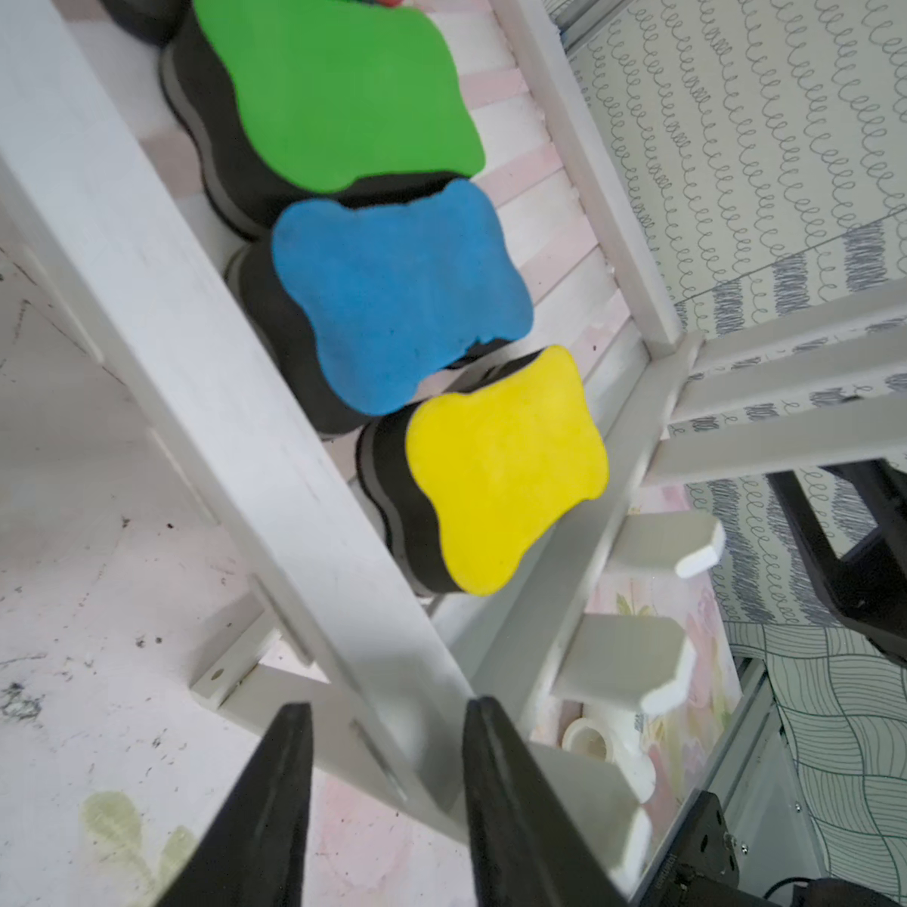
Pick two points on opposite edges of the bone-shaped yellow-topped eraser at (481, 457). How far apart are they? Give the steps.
True size ~ 4.1 cm
Edges: (453, 392), (524, 556)
Apparent size = sqrt((524 - 453)**2 + (556 - 392)**2) = 179 px
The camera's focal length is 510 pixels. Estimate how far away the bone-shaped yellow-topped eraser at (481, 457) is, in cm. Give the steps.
Distance = focal length * true size / apparent size = 510 * 4.1 / 179 = 11.7 cm
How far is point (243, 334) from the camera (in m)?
0.081
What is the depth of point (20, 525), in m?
0.178
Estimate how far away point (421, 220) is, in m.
0.121
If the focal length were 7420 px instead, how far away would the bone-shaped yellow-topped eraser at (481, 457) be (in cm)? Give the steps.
Distance = focal length * true size / apparent size = 7420 * 4.1 / 179 = 170.0 cm
